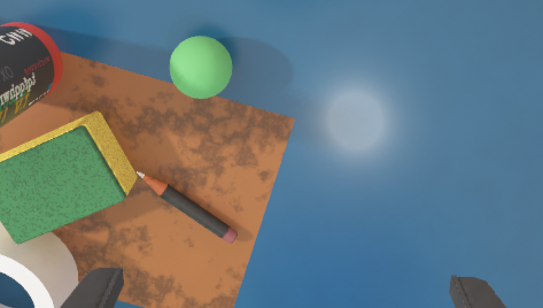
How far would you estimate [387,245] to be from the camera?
44.9 cm

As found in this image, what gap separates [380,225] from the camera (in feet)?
1.449

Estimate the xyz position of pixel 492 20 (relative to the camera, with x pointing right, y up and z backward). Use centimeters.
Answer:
(15.3, 9.1, -37.5)

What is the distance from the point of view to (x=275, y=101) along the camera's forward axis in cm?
40.4

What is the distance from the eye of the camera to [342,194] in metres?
0.432

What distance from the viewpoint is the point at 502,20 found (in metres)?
0.375

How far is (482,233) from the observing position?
17.38 inches

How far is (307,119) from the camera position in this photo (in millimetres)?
409

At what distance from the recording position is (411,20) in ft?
1.238
